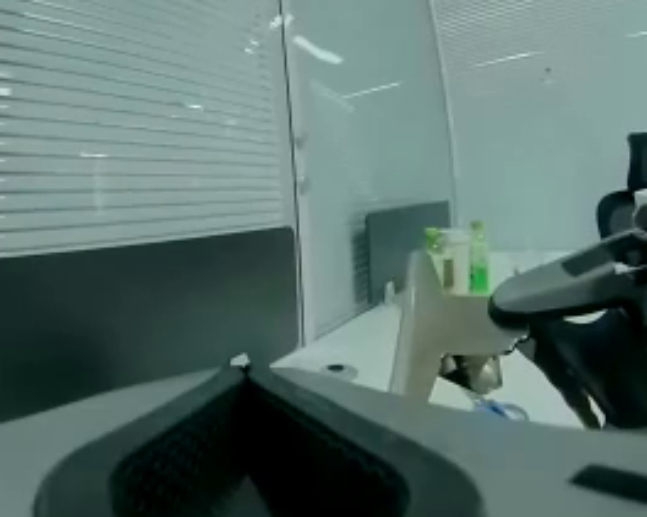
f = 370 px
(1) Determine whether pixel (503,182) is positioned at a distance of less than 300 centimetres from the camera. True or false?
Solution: True
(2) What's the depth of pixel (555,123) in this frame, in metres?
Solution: 1.520 metres
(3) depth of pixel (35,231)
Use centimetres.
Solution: 34.3 centimetres
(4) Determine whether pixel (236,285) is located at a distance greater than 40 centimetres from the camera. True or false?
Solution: True
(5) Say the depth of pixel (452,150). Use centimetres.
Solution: 178.6 centimetres
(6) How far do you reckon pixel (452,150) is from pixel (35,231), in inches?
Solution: 71.3 inches
